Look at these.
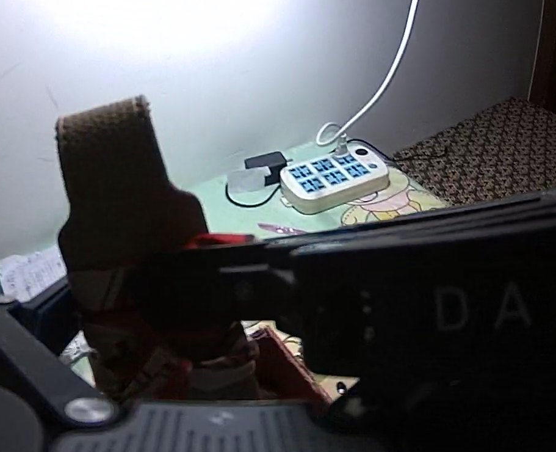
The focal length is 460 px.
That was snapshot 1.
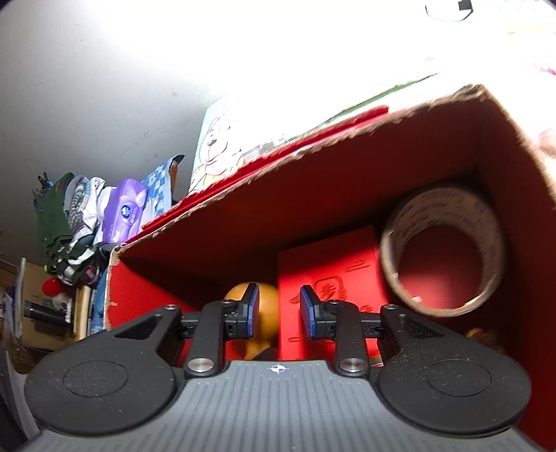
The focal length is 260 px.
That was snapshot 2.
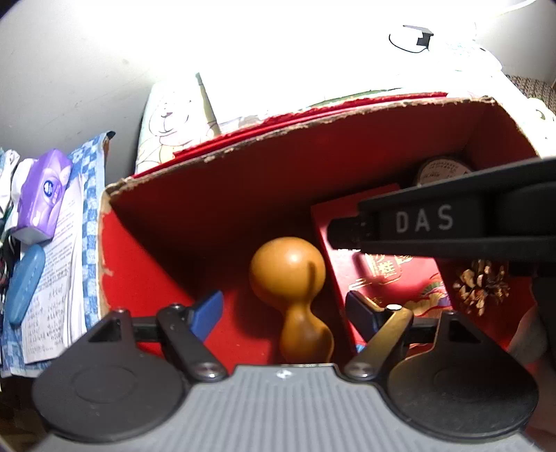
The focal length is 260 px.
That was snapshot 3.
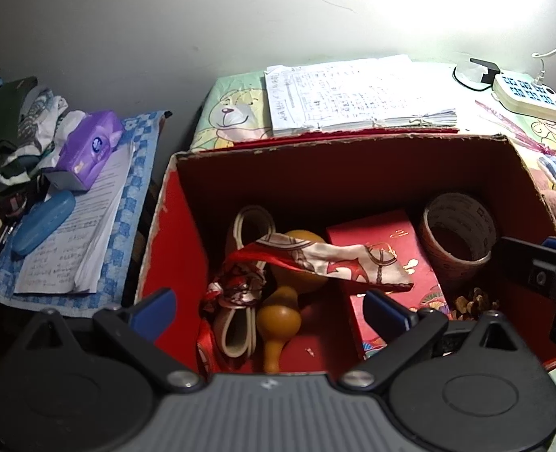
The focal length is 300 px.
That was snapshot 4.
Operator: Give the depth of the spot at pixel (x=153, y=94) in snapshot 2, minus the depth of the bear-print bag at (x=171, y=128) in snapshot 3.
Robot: 129 mm
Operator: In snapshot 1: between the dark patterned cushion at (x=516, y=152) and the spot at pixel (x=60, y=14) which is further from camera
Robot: The dark patterned cushion at (x=516, y=152)
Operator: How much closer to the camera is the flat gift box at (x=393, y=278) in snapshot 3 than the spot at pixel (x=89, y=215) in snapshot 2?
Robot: 319 mm
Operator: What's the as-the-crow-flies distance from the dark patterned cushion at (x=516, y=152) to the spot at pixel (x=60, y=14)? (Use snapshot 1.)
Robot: 1045 mm
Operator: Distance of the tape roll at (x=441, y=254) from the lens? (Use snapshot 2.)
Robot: 174 mm
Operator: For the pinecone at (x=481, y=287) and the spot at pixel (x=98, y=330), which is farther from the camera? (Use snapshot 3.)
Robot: The pinecone at (x=481, y=287)
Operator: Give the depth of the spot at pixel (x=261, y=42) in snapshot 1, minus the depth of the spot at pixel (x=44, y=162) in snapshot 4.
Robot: 267 mm
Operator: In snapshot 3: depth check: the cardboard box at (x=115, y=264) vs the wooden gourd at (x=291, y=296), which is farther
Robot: The wooden gourd
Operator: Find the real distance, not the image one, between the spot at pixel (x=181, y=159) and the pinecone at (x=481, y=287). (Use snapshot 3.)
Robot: 239 mm
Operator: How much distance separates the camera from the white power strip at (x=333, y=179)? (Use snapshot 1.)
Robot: 697 mm
